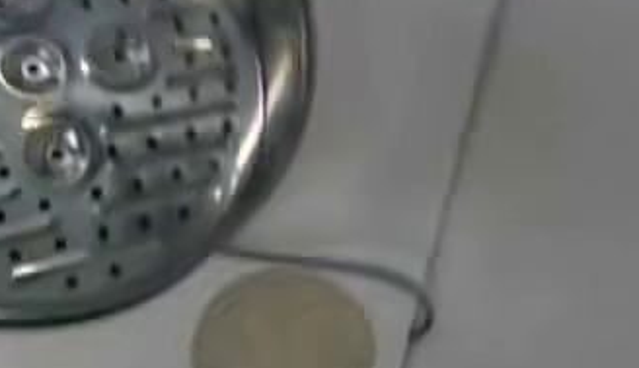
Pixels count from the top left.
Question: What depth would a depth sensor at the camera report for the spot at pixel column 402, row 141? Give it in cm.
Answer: It's 63cm away.

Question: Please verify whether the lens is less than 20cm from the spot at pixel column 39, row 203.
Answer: no

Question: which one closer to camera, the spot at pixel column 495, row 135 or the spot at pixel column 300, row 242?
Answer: The spot at pixel column 300, row 242 sits closer.

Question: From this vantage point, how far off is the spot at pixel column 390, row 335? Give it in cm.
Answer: 57cm, roughly.

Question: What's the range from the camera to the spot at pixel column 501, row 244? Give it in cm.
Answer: Its depth is about 64cm.

